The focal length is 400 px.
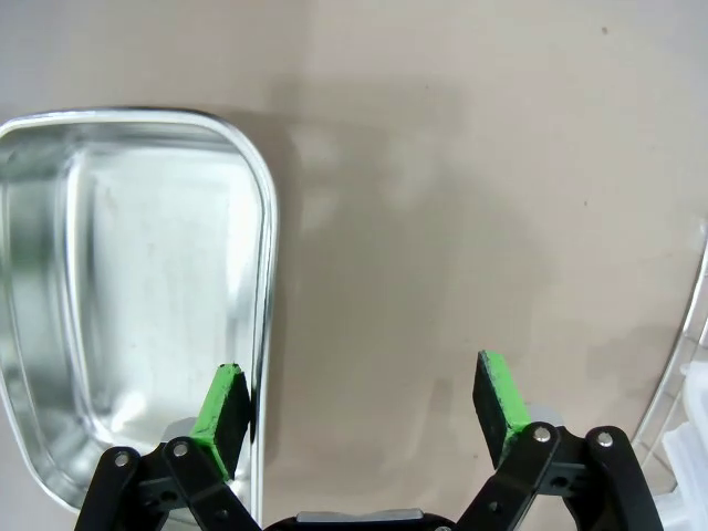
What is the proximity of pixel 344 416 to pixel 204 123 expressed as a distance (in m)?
0.147

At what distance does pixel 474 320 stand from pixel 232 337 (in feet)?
0.354

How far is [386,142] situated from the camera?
0.152m

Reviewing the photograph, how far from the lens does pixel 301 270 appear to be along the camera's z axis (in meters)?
0.166

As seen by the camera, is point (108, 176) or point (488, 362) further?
point (108, 176)

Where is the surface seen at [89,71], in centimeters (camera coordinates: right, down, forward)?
(-12.1, -9.3, 13.9)

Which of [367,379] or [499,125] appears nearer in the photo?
[499,125]

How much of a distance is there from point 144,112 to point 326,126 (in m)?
0.079

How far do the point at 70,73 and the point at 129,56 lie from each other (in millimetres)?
35

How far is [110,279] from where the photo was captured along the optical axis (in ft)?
0.543

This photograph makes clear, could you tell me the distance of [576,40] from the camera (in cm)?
13.9

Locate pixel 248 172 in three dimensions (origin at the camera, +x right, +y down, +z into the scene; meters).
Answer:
(-0.042, -0.041, 0.154)

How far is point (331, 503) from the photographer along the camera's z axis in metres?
0.204

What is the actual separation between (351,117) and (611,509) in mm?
152

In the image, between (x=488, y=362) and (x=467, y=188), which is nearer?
(x=488, y=362)

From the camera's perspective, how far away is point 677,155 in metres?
0.152

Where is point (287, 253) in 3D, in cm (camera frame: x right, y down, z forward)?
(-2.8, -0.8, 16.4)

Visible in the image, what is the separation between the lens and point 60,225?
0.518 ft

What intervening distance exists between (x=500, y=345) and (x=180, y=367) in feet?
0.498

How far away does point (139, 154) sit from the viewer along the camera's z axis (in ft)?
0.494

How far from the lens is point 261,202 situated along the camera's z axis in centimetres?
15.8
